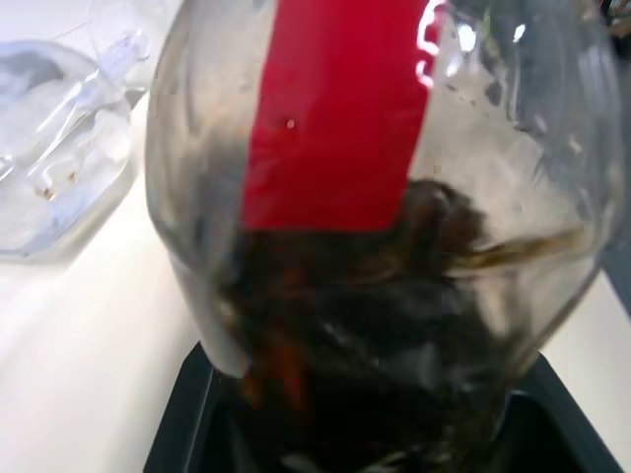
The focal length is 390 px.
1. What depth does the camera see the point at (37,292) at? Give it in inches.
I'd say 5.7 inches.
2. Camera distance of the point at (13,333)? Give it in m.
Approximately 0.132 metres.
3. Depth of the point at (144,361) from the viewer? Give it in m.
The camera is 0.130 metres from the point at (144,361).
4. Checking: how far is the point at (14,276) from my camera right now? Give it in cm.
14.9 centimetres.
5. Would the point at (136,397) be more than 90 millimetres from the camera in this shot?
yes
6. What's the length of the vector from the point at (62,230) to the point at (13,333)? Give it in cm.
I'd say 5.0 centimetres.
